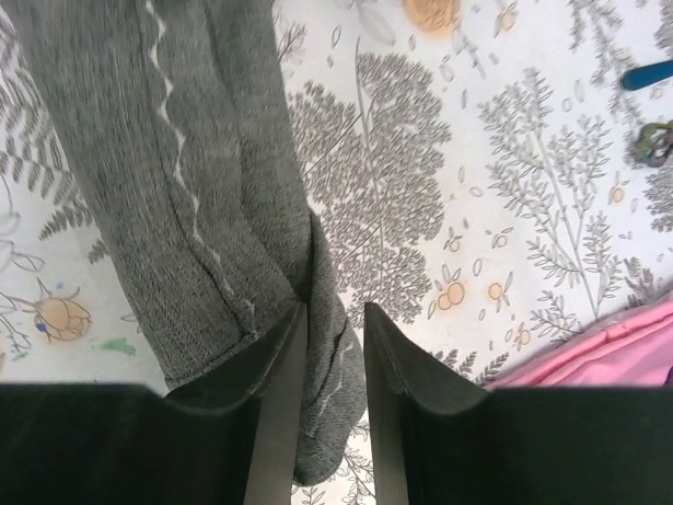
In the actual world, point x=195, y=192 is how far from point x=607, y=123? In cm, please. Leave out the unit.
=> 22.7
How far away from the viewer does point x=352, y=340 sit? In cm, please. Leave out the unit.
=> 17.5
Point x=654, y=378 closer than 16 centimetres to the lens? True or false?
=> False.
